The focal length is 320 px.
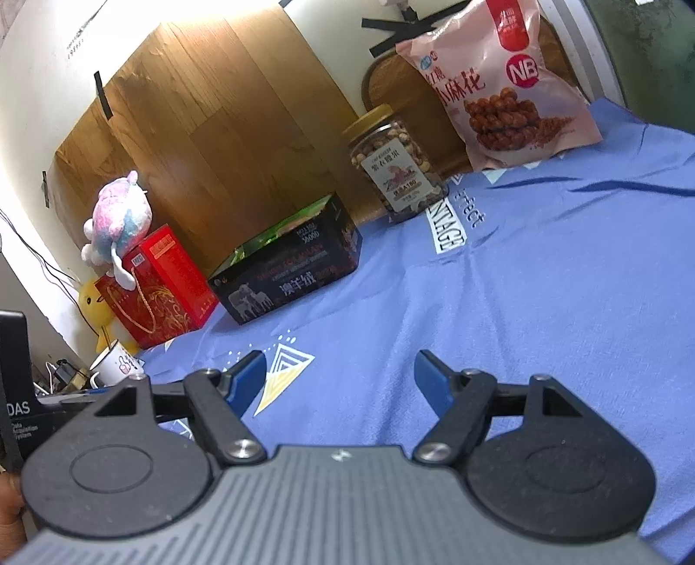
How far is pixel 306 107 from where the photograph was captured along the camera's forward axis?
460 mm

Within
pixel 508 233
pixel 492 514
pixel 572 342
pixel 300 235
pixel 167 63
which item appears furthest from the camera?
pixel 167 63

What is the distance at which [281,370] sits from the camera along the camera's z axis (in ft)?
0.97

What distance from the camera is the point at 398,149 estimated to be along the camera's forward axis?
1.290 ft

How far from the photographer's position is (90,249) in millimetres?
531

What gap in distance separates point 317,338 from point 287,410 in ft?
0.27

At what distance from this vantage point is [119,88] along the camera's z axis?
445mm

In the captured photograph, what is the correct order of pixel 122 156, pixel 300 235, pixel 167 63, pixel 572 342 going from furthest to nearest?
pixel 122 156 → pixel 167 63 → pixel 300 235 → pixel 572 342

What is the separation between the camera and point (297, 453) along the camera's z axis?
0.177ft

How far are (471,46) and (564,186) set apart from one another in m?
0.21

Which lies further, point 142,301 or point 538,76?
point 142,301

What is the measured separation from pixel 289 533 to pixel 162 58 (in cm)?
65.1

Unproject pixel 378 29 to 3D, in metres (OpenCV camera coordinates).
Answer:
(0.064, -0.388, 0.394)

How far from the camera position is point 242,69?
0.43 m

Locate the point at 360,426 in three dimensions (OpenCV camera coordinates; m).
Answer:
(0.014, 0.094, 0.189)

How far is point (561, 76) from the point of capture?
36.1 centimetres

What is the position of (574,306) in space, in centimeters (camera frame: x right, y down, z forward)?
(14.8, 1.8, 16.1)

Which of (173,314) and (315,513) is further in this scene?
(173,314)

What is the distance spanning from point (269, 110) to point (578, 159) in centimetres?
44.9

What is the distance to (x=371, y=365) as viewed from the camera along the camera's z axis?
231 mm

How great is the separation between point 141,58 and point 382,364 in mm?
648

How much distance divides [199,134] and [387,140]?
0.33 metres

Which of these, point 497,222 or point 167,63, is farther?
point 167,63
